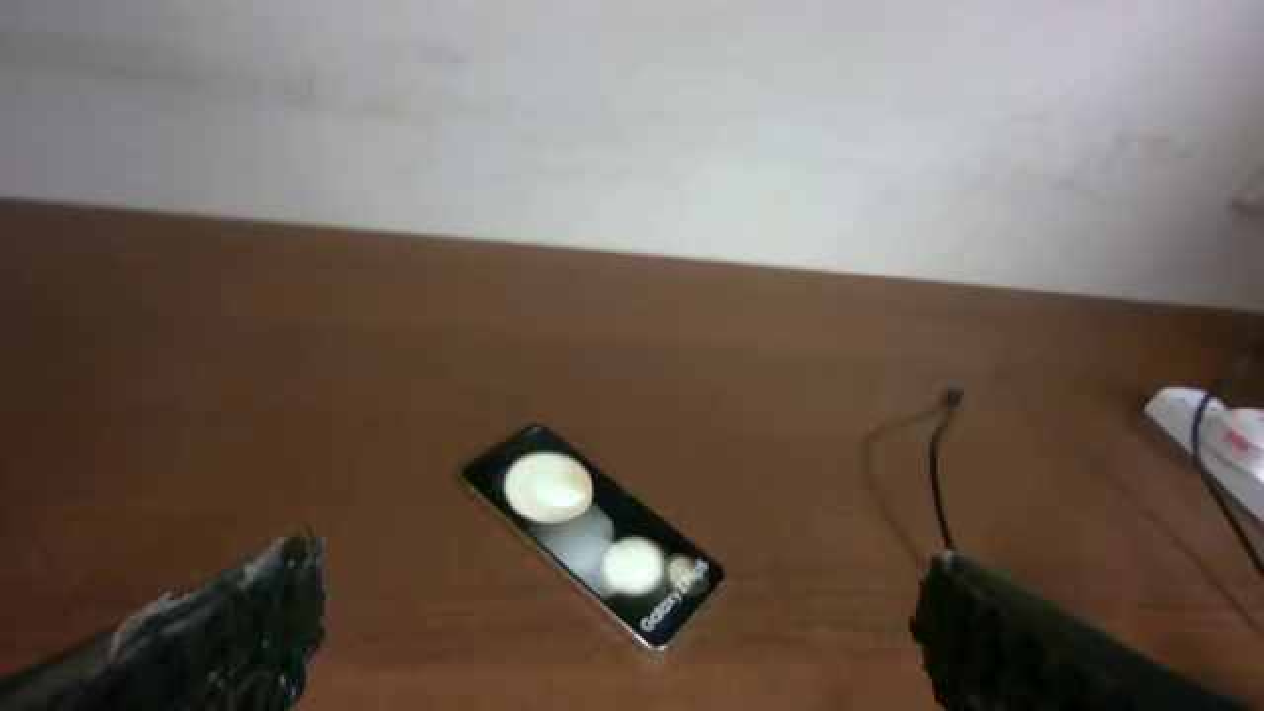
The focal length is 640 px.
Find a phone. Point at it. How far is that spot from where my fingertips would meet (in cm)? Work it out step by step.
Where the fingertips would meet: pixel (627, 584), depth ≈ 9.5 cm
Phone: pixel (629, 559), depth ≈ 37.9 cm
Forward = object depth − fingertip depth = 37.9 − 9.5 = 28.4 cm
Right of the fingertips ≈ -0.2 cm
Down from the fingertips ≈ 8.6 cm
Total distance = √(forward² + right² + down²) = √(28.4² + (-0.2)² + 8.6²) = 29.7 cm
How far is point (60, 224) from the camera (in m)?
0.537
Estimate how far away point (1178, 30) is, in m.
0.588
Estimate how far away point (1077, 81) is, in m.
0.609
